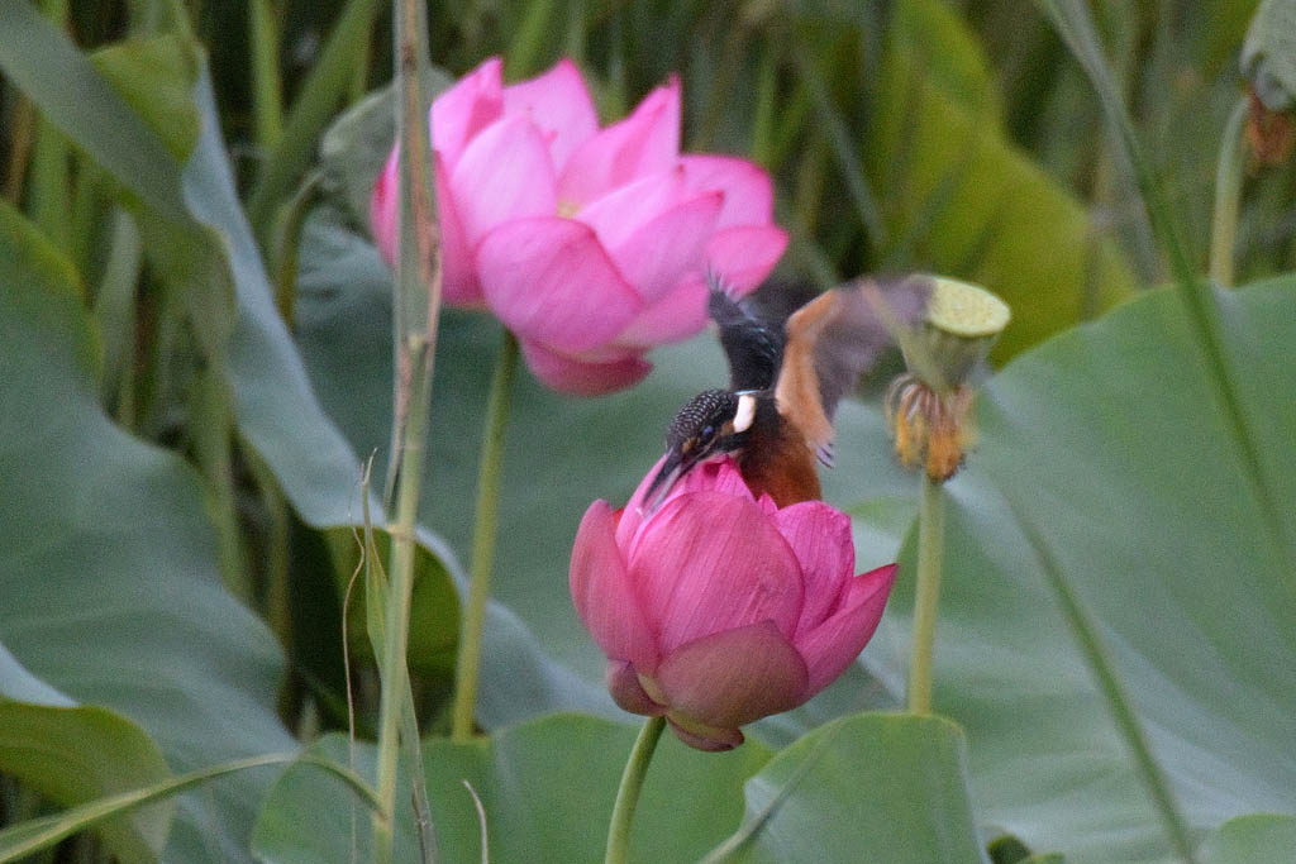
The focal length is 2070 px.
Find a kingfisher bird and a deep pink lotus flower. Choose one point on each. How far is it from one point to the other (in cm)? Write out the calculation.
Kingfisher bird: at (784, 386), depth ~ 73.3 cm
Deep pink lotus flower: at (584, 222), depth ~ 88.8 cm
Gap in the image plane ~ 10.6 cm
Depth gap = 88.8 - 73.3 = 15.5 cm
Total distance = sqrt(gap in the image plane**2 + depth gap**2) = sqrt(10.6**2 + 15.5**2) = 18.8 cm
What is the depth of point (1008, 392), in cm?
98.9
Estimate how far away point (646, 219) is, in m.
0.89
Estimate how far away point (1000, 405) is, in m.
0.98
